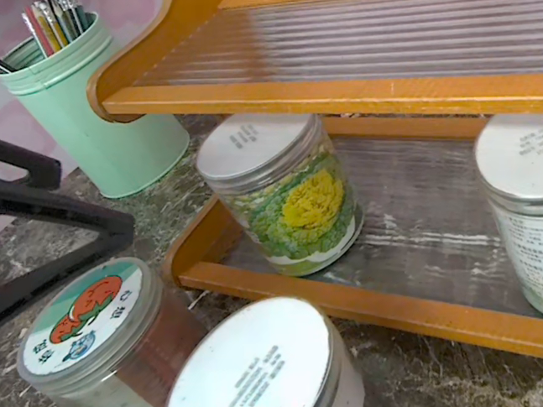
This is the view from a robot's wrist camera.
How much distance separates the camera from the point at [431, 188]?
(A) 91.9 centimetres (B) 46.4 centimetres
B
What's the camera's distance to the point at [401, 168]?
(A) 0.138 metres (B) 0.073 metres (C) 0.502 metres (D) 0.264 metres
C
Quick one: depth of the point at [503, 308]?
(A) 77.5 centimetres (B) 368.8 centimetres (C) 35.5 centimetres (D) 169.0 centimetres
C
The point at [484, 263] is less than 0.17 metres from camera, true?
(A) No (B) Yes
A
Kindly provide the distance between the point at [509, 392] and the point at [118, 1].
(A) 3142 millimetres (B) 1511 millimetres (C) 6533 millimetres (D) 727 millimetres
D
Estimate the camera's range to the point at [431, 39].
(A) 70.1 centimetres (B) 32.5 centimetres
B
